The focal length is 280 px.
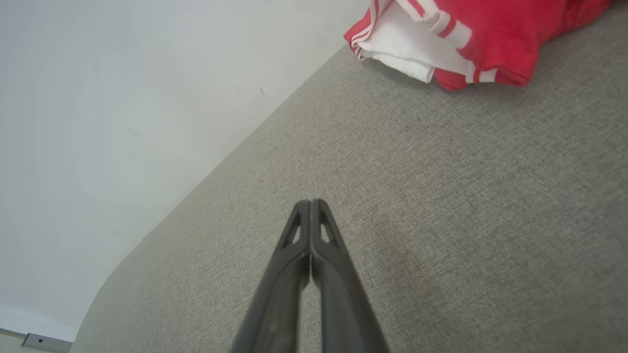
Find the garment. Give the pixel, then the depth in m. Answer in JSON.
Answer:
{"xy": [465, 18], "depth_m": 0.123}

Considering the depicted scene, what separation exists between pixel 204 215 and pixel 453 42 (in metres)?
0.298

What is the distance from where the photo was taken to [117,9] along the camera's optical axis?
0.444m

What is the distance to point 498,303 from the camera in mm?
112

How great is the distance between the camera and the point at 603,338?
0.087 m

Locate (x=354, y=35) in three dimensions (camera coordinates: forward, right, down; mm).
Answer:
(238, 35, -122)

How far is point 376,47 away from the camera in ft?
0.667

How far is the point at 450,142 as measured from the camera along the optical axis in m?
0.160

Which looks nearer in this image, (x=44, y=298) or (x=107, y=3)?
(x=107, y=3)

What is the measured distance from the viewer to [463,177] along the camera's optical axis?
14.5 centimetres

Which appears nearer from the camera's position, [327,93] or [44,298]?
[327,93]

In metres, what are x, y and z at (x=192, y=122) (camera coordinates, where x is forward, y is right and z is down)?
(0.583, -0.257, -0.113)

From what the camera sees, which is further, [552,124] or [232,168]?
[232,168]

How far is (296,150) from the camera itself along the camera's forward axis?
26.6 cm

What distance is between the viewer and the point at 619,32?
12.9 cm

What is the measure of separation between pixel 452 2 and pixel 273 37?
0.441 m

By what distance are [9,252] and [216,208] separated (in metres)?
0.854

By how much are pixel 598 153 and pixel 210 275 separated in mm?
273
